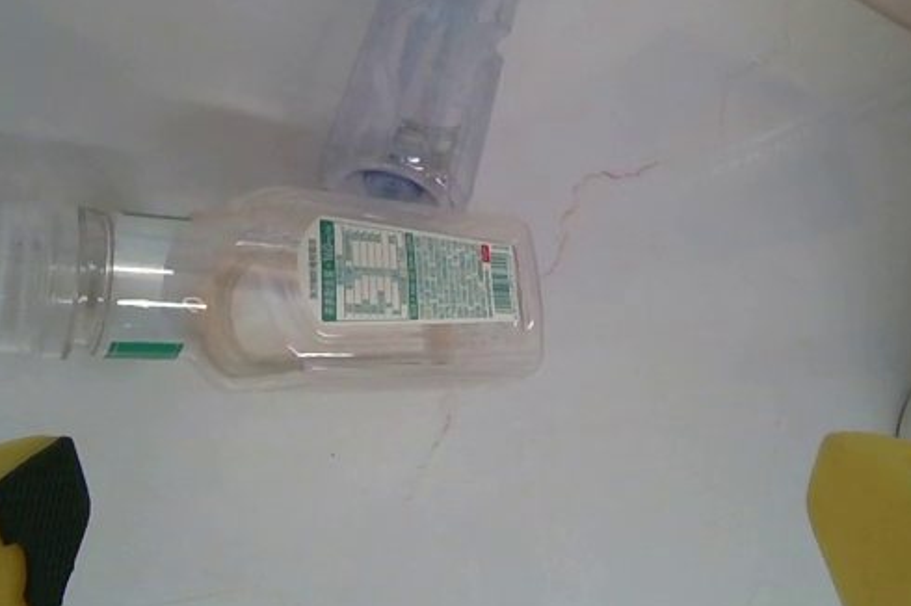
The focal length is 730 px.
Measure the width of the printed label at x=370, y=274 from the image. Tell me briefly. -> Side to side, the width of the printed label at x=370, y=274 is about 27 mm.
